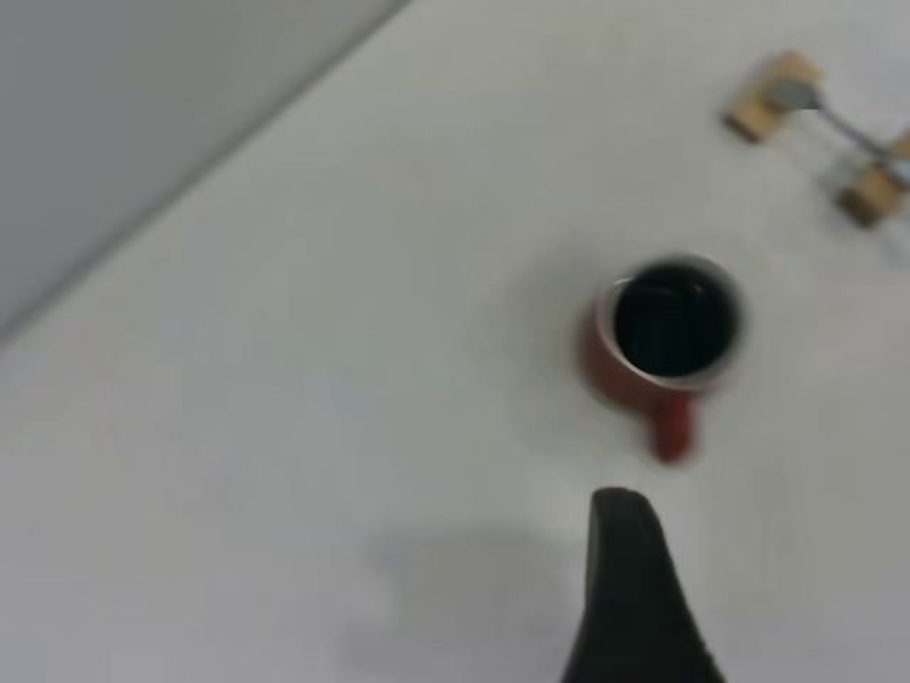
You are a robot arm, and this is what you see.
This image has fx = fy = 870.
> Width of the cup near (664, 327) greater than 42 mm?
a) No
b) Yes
b) Yes
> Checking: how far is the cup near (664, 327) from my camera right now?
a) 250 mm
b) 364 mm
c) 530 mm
c) 530 mm
